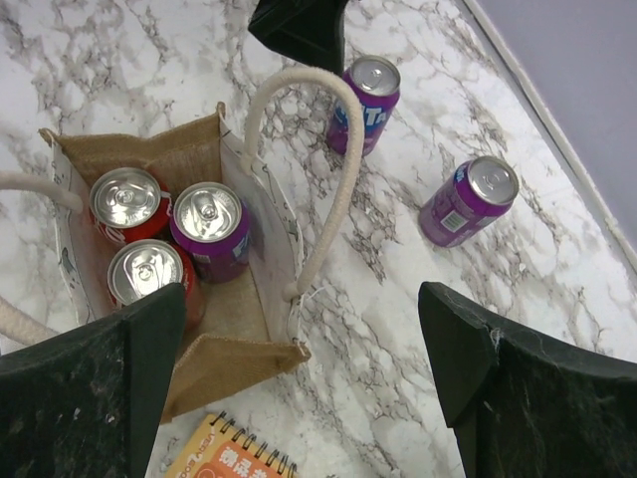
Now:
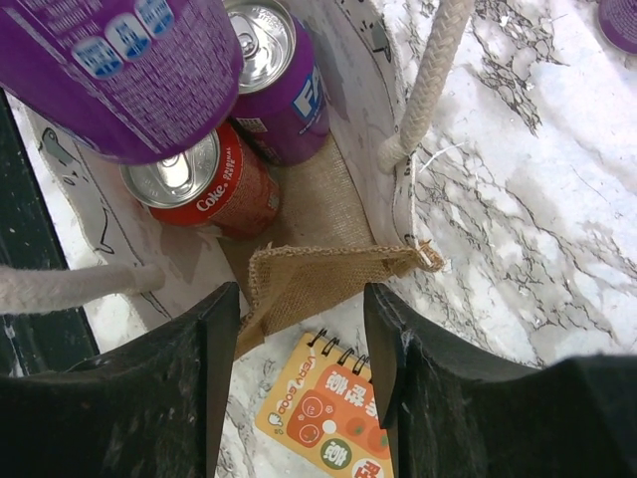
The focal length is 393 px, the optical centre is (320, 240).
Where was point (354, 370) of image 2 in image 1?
[244, 447]
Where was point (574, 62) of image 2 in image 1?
[406, 243]
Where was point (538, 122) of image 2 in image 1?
[384, 277]
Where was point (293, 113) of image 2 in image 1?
[230, 255]
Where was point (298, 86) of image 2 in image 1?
[237, 241]
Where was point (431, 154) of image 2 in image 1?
[315, 289]
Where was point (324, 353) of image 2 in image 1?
[222, 431]
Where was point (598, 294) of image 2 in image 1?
[415, 395]
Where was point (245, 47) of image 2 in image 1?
[209, 214]
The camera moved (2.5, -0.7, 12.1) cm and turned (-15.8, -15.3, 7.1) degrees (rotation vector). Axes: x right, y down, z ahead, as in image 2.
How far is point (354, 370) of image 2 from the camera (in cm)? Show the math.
Match in image 1: (244, 447)
Lens distortion: small
Corrected for the turn = (244, 447) rotated by (15.8, 15.3, -7.1) degrees = (370, 323)
Disparity in y = 323 - 370 = -47 px
Pixels from centre = 323 - 240 = 83 px
Depth = (focal length * move down - pixels from centre * move ahead) / disparity = (393 * (-0.7) - 83 * 12.1) / (-47) = (-275.1 - 1004.3) / (-47) = -1279.4 / (-47) = 27.2 cm
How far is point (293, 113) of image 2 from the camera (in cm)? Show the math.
Match in image 1: (230, 255)
Lens distortion: small
Corrected for the turn = (230, 255) rotated by (15.8, 15.3, -7.1) degrees = (332, 150)
Disparity in x = 332 - 293 = 39 px
Pixels from centre = 332 - 320 = 12 px
Depth = (focal length * move right - pixels from centre * move ahead) / disparity = (393 * 2.5 - 12 * 12.1) / 39 = (982.5 - 145.2) / 39 = 837.3 / 39 = 21.5 cm
